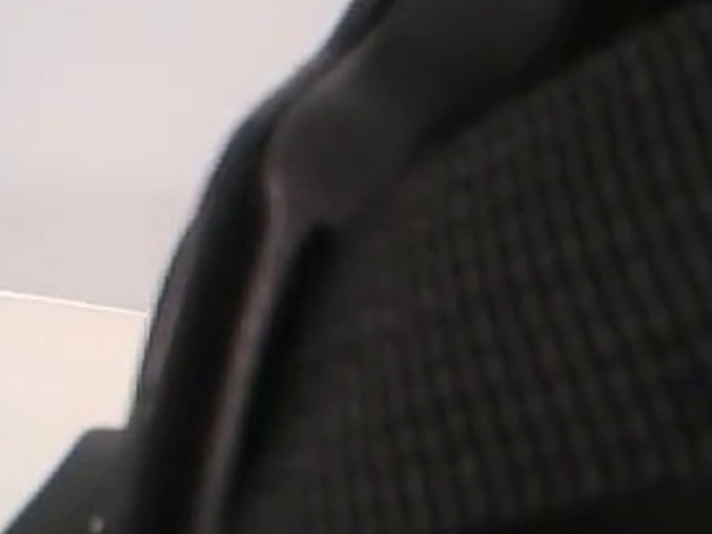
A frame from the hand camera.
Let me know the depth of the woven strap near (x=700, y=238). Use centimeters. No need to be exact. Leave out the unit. 6
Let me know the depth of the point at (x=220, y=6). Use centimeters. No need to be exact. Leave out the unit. 74
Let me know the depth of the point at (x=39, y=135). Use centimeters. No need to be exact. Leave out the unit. 99
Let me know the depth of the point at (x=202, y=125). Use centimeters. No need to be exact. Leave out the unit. 88
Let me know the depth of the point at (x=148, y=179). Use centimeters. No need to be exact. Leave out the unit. 99
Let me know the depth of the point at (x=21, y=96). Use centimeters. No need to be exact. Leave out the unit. 95
